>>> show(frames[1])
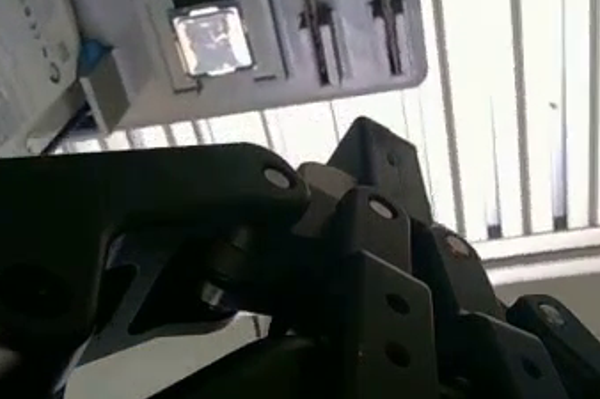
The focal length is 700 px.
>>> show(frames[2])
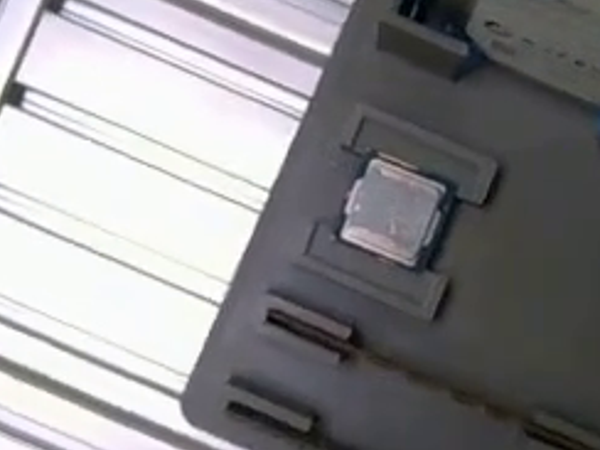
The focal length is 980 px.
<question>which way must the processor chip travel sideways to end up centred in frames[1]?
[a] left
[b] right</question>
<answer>b</answer>
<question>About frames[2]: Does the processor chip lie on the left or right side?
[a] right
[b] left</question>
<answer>a</answer>
